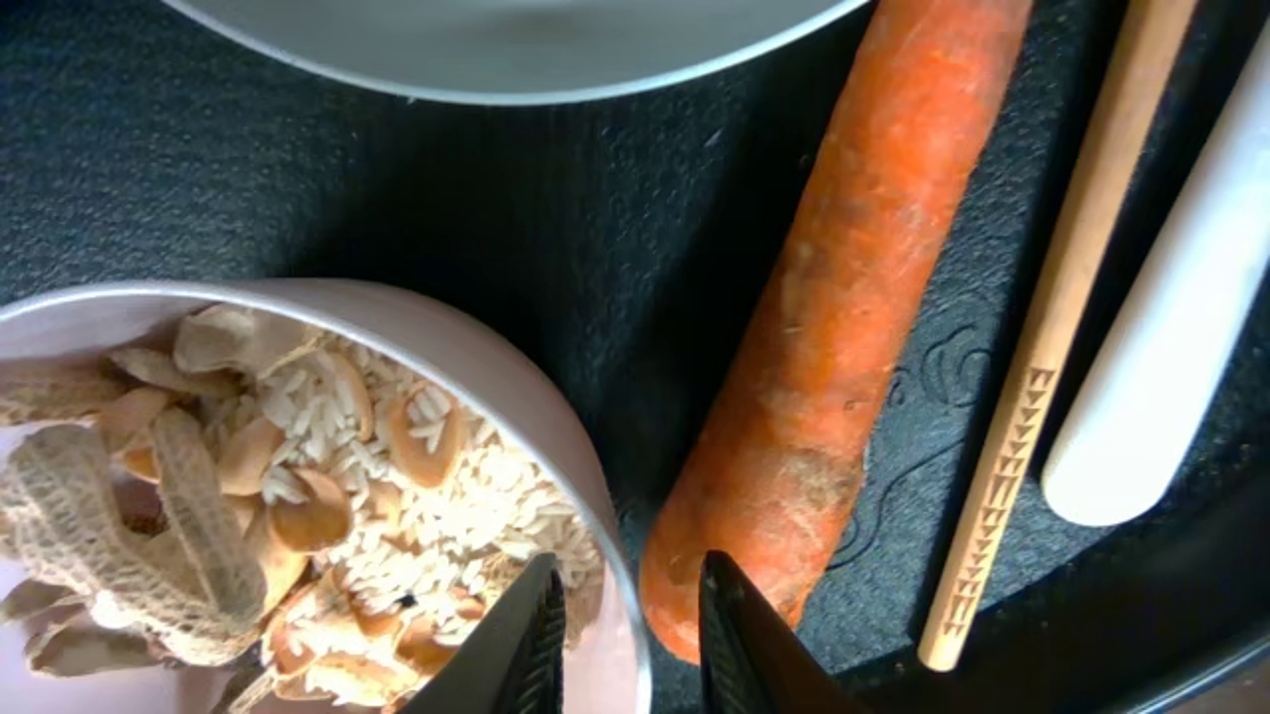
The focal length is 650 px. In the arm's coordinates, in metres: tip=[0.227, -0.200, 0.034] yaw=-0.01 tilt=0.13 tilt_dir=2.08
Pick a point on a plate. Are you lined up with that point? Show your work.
Plate: at (451, 50)
Where the gripper would land: (644, 455)
Error right in the image ≈ -0.030 m
Error up in the image ≈ 0.075 m
Image right, in the arm's axes = (cos(yaw), sin(yaw)) = (cos(-0.01), sin(-0.01)) = (1.000, -0.010)
Image up, in the arm's axes = (-sin(yaw), cos(yaw)) = (0.010, 1.000)
Move = error right × image right + error up × image up = -0.030 × (1.000, -0.010) + 0.075 × (0.010, 1.000) = (-0.029, 0.075) m
Target = tip + move = (0.227, -0.200) + (-0.029, 0.075) = (0.198, -0.125) m
Distance to move = √((-0.029)² + 0.075²) = 0.080 m
Lined up (within 0.02 m)? 0.080 ≥ 0.02, so no
